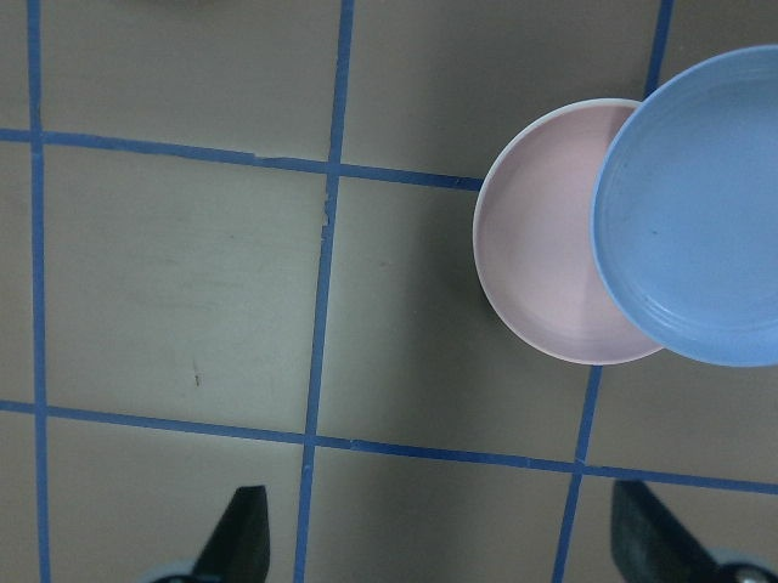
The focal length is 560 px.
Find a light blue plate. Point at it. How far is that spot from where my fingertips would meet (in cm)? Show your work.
Where the fingertips would meet: pixel (435, 495), depth ~ 16.0 cm
Light blue plate: pixel (685, 211), depth ~ 41.8 cm
Ahead = object depth - fingertip depth = 41.8 - 16.0 = 25.8 cm
Right of the fingertips ~ 20.4 cm
Down from the fingertips ~ -11.7 cm
Straight-line distance = sqrt(ahead**2 + right**2 + down**2) = sqrt(25.8**2 + 20.4**2 + (-11.7)**2) = 34.9 cm
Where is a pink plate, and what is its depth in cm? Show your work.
Pixel: (543, 288)
Opposite edges: (550, 111), (572, 361)
Span in pixels = sqrt((572 - 550)**2 + (361 - 111)**2) = 251 px
Physical span ~ 19.7 cm
Depth = focal length * physical span / span in pixels = 560 * 19.7 / 251 = 44.0 cm
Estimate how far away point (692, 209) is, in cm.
41.7
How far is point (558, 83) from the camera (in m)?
0.44
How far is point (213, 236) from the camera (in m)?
0.47
